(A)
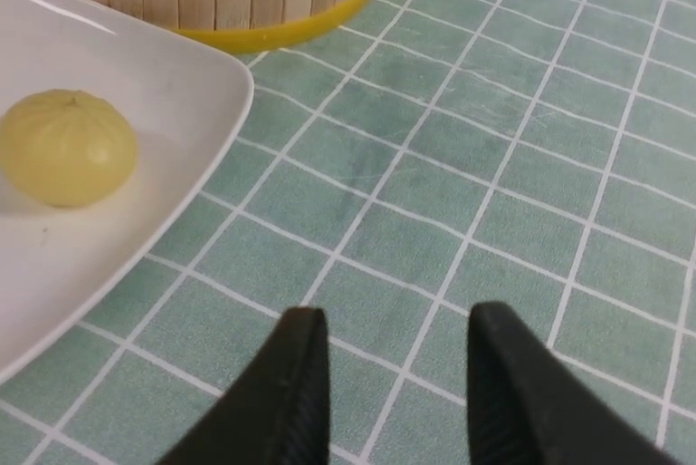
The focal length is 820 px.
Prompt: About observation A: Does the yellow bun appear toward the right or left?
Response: left

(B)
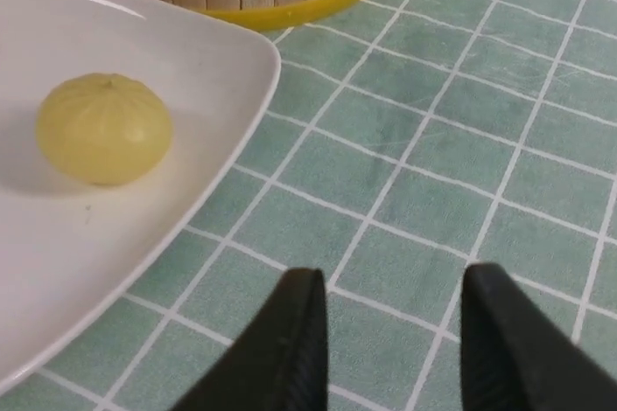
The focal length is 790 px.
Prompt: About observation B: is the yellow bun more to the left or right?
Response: left

